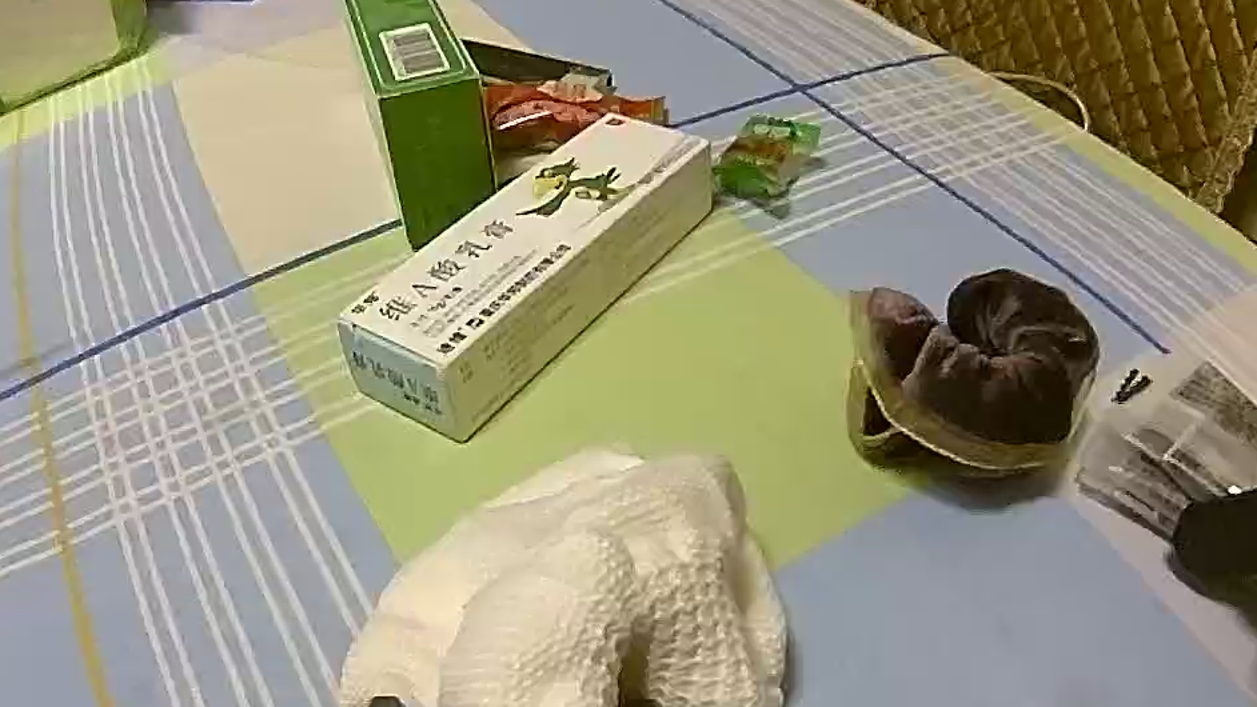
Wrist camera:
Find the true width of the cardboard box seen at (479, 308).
approximately 4.6 cm
